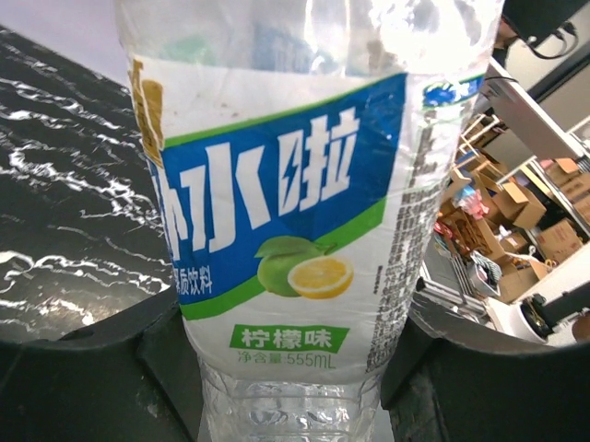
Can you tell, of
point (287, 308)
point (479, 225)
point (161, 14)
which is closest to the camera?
point (161, 14)

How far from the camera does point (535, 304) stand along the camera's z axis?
891mm

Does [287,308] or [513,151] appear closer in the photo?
[287,308]

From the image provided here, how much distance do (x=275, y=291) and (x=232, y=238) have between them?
0.014m

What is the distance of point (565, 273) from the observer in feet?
8.756

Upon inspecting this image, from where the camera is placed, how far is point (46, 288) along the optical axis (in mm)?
368

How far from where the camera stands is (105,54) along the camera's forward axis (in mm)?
650

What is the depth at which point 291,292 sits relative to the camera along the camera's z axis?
73 millimetres

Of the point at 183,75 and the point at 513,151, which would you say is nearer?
the point at 183,75

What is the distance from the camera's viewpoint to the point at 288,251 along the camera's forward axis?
0.068 m

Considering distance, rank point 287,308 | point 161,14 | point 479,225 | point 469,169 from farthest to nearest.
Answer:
point 469,169 → point 479,225 → point 287,308 → point 161,14

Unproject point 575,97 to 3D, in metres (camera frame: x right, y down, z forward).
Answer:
(2.677, -1.221, 3.408)

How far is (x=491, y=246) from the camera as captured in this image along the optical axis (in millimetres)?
3438

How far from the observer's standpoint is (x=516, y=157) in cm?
412.6

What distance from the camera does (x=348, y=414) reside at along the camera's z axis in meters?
0.097

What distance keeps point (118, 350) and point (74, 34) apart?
747 millimetres

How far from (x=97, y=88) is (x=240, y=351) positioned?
65.2 centimetres

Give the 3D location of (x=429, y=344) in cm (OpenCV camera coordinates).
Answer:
(2.9, 2.6, 7.7)

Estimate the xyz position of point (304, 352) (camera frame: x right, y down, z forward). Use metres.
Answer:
(0.002, 0.030, 0.083)

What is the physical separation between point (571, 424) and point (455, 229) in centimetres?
398.1

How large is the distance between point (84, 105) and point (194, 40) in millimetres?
612

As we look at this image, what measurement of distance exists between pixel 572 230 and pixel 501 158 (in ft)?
4.130
